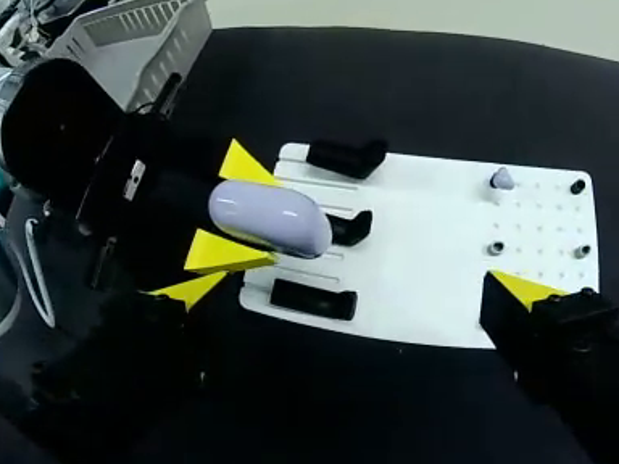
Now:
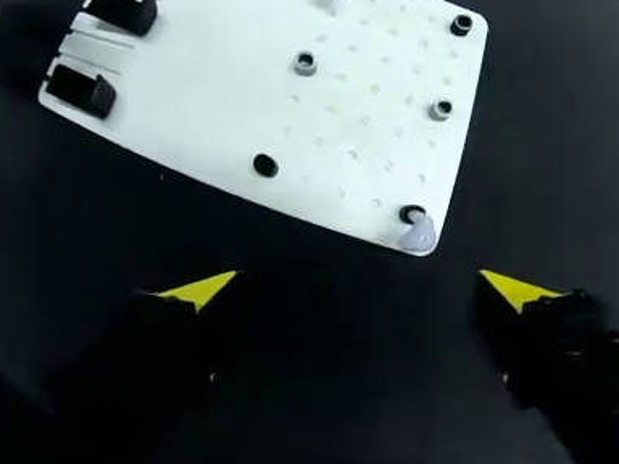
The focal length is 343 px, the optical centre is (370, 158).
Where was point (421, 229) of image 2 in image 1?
hidden
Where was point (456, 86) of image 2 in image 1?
[585, 231]
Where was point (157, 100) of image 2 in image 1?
[386, 296]
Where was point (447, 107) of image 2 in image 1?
[587, 249]
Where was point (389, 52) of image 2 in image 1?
[540, 222]
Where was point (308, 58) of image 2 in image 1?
[500, 245]
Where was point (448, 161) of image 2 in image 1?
[593, 282]
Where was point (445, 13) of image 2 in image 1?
[565, 181]
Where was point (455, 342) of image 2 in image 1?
hidden
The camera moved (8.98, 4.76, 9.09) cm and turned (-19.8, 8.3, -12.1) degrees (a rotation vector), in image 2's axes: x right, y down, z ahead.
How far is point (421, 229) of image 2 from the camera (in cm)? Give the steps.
In image 1: hidden, so can't triangulate
Estimated depth ~ 16.4 cm
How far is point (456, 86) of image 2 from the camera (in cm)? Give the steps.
In image 1: (585, 231)
Lens distortion: too large to triangulate
Estimated depth ~ 19.9 cm
